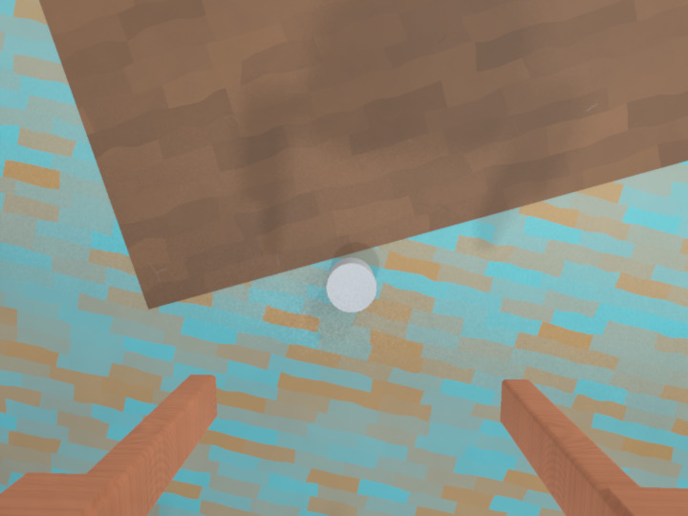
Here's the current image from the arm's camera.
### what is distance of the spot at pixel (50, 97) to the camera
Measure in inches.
9.9

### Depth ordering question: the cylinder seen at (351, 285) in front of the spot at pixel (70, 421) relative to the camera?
yes

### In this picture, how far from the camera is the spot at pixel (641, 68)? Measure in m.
0.247

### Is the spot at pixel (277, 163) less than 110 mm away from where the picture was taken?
no

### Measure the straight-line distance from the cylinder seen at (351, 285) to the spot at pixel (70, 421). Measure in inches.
8.9

